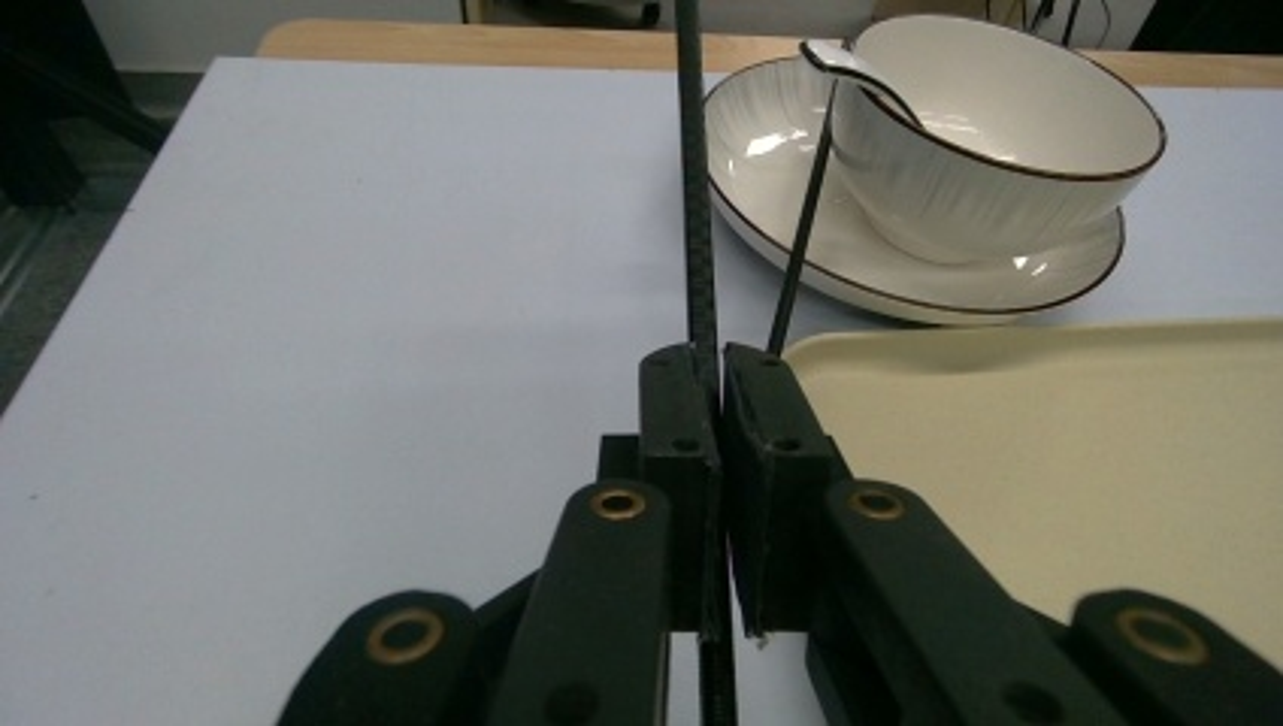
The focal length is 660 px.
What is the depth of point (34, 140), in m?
1.05
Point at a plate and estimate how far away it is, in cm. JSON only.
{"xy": [764, 107], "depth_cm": 31.9}
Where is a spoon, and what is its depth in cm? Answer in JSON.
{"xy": [827, 55], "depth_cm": 20.6}
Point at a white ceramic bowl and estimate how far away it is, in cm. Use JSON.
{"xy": [978, 189], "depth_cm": 21.2}
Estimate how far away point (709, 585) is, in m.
0.08
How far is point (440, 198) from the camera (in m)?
0.28
